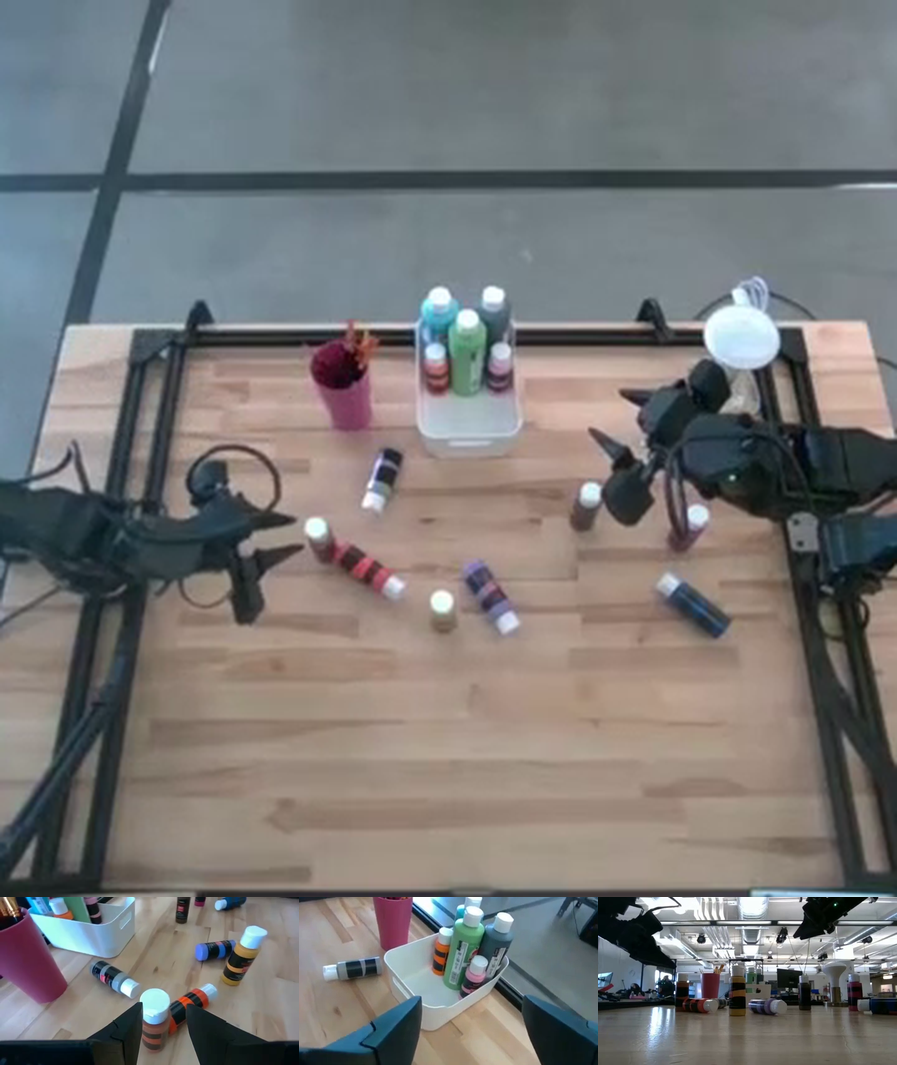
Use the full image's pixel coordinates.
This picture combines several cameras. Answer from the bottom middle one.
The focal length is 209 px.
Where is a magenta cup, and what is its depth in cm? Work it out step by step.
Position in the image: (392, 915)
Edges: (376, 917), (411, 912)
Apparent size = √((411 - 376)² + (917 - 912)²) = 35 px
True size ≈ 7.0 cm
Distance from the camera = focal length × true size / apparent size = 209 × 7.0 / 35 = 41.8 cm
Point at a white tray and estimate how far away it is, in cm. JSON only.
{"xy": [439, 1007], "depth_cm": 29.0}
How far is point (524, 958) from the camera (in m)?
1.969
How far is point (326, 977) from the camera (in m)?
0.360
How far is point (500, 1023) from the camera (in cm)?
38.1
